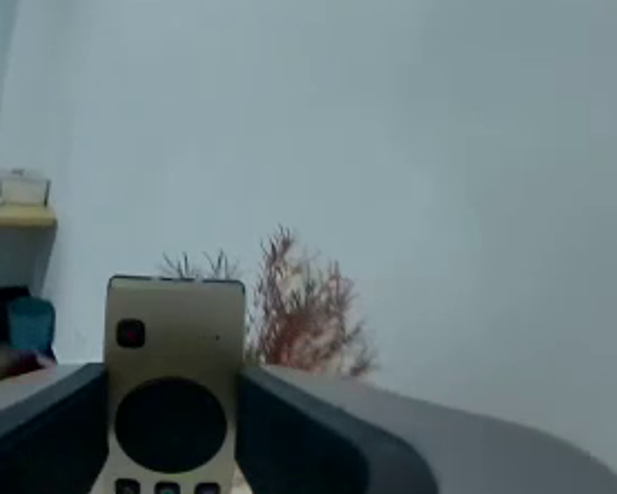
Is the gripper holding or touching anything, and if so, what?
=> It seems to be holding a remote control.
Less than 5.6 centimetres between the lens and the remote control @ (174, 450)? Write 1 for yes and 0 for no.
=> 0
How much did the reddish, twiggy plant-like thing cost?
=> Can't tell from the photo.
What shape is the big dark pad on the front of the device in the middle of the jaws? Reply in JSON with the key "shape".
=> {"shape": "circle"}
